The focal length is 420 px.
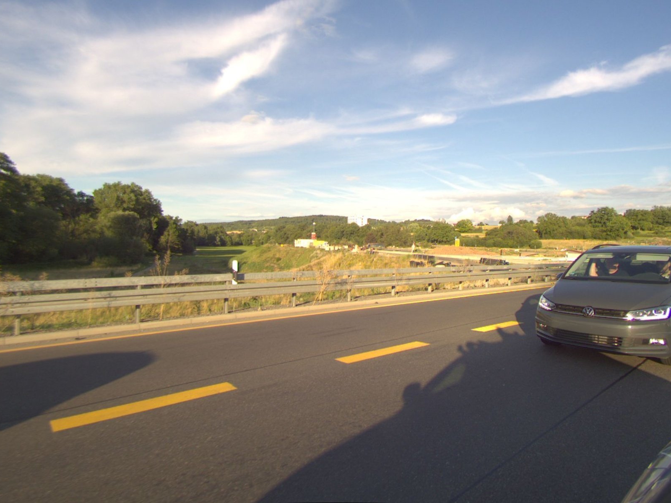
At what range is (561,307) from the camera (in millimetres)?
6116

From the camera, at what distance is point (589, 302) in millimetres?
5815

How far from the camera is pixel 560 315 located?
19.7 ft

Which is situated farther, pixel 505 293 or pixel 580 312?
pixel 505 293

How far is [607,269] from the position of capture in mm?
7416

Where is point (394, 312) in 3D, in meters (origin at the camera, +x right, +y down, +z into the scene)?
(1.45, 1.41, 10.04)

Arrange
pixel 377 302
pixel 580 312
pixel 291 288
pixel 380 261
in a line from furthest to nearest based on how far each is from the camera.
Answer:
1. pixel 380 261
2. pixel 377 302
3. pixel 291 288
4. pixel 580 312

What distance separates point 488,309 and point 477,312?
64cm

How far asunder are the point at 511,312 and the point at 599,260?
2857mm

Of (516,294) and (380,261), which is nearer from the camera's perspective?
(516,294)

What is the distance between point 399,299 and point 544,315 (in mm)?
6408

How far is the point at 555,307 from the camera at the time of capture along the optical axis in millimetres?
6210

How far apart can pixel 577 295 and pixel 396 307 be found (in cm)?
537

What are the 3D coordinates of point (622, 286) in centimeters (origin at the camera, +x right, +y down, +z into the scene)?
(407, 48, 586)

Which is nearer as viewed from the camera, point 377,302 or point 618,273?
point 618,273

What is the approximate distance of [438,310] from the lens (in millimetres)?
10595

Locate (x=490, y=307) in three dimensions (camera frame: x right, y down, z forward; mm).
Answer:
(4123, 1418, 10996)

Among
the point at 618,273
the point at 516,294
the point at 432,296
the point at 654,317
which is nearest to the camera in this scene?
the point at 654,317

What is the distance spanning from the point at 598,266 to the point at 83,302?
373 inches

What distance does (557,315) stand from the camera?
19.9ft

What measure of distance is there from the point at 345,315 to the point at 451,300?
4354 millimetres

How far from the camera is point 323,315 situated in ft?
31.8

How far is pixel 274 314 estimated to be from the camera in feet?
31.8
